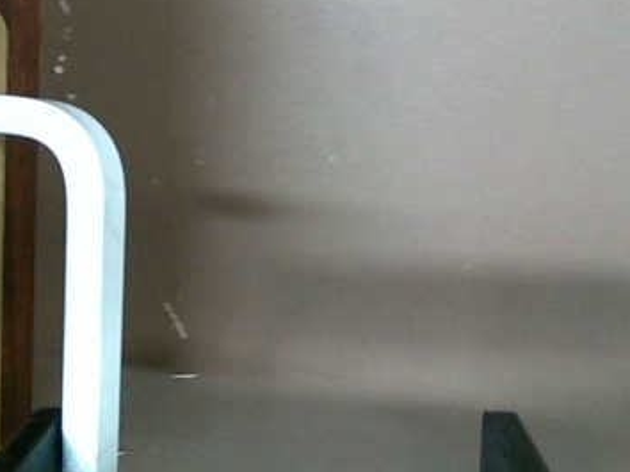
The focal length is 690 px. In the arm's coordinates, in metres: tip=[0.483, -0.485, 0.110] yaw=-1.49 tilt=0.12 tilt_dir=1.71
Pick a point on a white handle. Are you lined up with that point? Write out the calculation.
White handle: pixel (79, 141)
Going straight down, the gripper lands at: (334, 290)
Error right in the picture: about -0.035 m
Error up in the picture: about 0.070 m
Picture right, in the arm's axes = (cos(yaw), sin(yaw)) = (cos(-1.49), sin(-1.49)) = (0.081, -0.997)
Picture up, in the arm's axes = (-sin(yaw), cos(yaw)) = (0.997, 0.081)
Move = error right * picture right + error up * picture up = -0.035 * (0.081, -0.997) + 0.070 * (0.997, 0.081) = (0.067, 0.041) m
New position = tip + move = (0.483, -0.485) + (0.067, 0.041) = (0.550, -0.444) m
Length of the move = sqrt(0.067^2 + 0.041^2) = 0.079 m
Lined up (within 0.02 m)? 0.079 >= 0.02, so no
